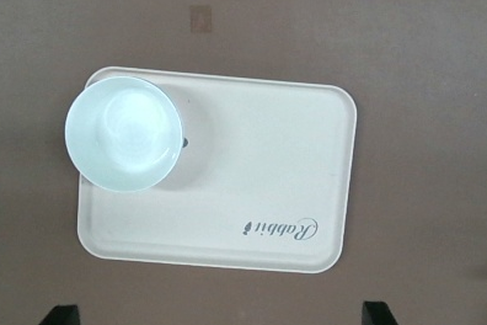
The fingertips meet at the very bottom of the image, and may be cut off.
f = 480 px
| the tray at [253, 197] sideways distance from gripper (millimeters; use signs: + is right) | +10 |
| jaw tips to the tray forward along the gripper's pointing direction (millimeters) | 391 |
